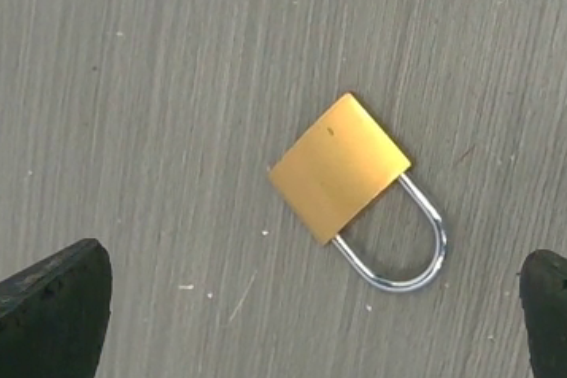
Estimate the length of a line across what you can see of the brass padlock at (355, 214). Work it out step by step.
Actual size ≈ 5.7 cm
Endpoints: (324, 242), (406, 171)
Size in pixels = √((406 - 324)² + (242 - 171)²) = 108 px
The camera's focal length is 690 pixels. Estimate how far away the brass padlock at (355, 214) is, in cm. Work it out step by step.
Distance = focal length × actual size / size in pixels = 690 × 5.7 / 108 = 36.4 cm
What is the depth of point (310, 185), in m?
0.360
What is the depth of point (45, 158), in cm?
46.3
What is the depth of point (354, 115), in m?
0.347
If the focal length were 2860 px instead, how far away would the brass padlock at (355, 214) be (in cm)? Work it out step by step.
Distance = focal length × actual size / size in pixels = 2860 × 5.7 / 108 = 150.9 cm
